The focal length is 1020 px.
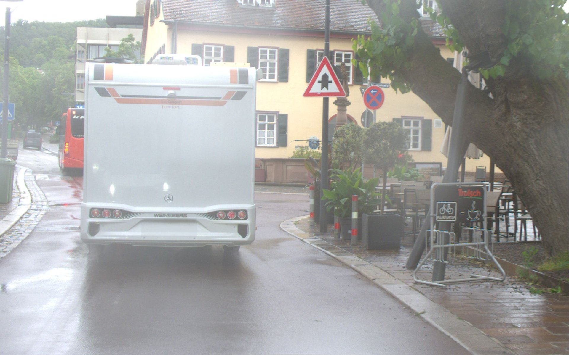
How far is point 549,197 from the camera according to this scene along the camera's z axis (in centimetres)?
1163

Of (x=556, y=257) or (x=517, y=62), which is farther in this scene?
(x=556, y=257)

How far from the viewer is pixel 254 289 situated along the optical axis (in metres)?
11.0

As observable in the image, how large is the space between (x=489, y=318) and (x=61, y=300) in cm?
425

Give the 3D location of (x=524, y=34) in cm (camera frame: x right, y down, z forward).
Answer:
(253, -145, 1062)

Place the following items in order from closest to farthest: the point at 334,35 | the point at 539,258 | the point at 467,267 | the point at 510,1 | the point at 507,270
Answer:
1. the point at 510,1
2. the point at 507,270
3. the point at 539,258
4. the point at 467,267
5. the point at 334,35

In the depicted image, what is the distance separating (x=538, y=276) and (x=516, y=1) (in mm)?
3138

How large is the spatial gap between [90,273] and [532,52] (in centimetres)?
587

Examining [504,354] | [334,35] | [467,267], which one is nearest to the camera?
[504,354]

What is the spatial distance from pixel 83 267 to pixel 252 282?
209 cm

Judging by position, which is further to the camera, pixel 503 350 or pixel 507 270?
pixel 507 270

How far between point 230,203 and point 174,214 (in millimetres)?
723

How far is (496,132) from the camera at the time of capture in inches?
464

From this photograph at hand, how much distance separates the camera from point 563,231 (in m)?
11.7

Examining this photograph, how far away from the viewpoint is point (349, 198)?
1664cm

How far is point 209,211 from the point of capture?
12.8 metres

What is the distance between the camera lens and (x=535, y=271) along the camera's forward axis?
1170 centimetres

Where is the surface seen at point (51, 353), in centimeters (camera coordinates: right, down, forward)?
(-176, 136, 772)

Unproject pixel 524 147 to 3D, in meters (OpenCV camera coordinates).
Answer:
(2.76, -0.30, 11.57)

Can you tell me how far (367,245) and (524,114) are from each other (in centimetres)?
477

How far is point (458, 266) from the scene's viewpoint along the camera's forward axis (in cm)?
1321

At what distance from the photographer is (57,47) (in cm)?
3582
